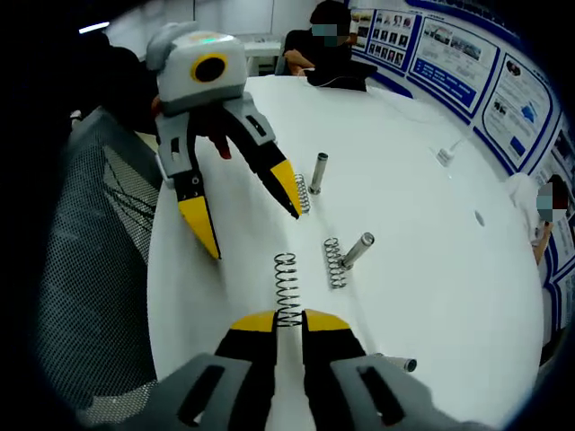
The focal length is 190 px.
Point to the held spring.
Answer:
(286, 288)

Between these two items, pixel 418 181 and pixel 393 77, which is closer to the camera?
pixel 418 181

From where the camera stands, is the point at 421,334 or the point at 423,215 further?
the point at 423,215

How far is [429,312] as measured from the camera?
0.16 m

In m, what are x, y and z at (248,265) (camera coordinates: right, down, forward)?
(-0.042, 0.043, 0.183)

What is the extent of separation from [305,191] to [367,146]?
0.602 ft

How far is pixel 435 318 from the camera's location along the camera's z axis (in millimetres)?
159

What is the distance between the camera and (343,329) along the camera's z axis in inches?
2.96

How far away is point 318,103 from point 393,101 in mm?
408

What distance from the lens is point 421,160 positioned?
1.079ft

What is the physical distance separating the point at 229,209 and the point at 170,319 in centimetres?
14.1

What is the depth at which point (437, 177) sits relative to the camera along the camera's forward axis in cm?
30.6

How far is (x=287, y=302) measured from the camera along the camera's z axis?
167 millimetres

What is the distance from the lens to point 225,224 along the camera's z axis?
0.673ft

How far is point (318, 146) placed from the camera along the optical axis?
0.982 feet

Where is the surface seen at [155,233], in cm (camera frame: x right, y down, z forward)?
(-16.5, 1.4, 19.0)

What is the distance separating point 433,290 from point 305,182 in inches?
8.83
